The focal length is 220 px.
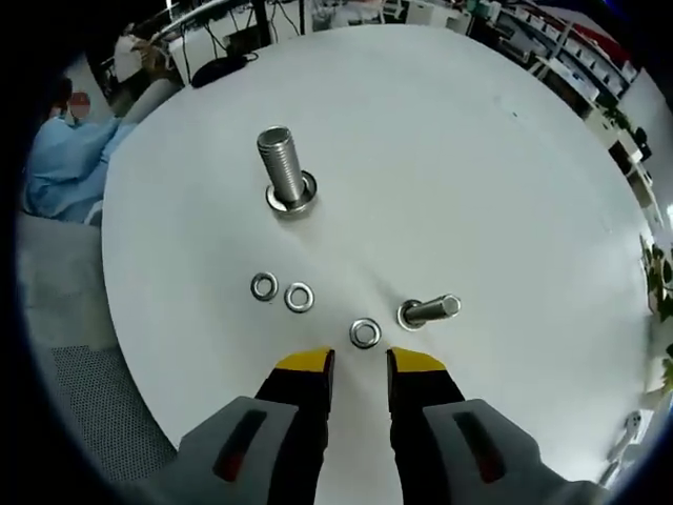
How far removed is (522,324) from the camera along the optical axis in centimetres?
13.0

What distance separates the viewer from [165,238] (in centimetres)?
14.5

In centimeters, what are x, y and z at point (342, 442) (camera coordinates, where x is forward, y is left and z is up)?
(10.2, 0.7, -12.2)

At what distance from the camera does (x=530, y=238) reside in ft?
0.51

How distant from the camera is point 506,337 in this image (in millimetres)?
127

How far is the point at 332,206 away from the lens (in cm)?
15.7

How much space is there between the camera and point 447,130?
0.20m

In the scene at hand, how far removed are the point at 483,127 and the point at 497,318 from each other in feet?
0.72

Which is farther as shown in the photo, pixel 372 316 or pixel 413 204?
pixel 413 204

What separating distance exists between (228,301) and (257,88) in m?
0.28

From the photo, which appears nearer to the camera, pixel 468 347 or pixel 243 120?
pixel 468 347

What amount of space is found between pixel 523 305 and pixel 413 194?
0.420 ft

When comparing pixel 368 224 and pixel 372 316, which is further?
pixel 368 224

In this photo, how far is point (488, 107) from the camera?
230mm

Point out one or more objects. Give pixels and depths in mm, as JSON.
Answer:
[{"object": "big stud", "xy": [282, 168], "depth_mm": 113}, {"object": "small stud", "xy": [429, 310], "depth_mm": 93}]

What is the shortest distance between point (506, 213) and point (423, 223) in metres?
0.09

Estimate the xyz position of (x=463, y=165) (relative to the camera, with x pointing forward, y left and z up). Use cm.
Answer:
(17.9, -10.3, 8.0)

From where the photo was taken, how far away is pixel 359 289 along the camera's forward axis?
13.8cm
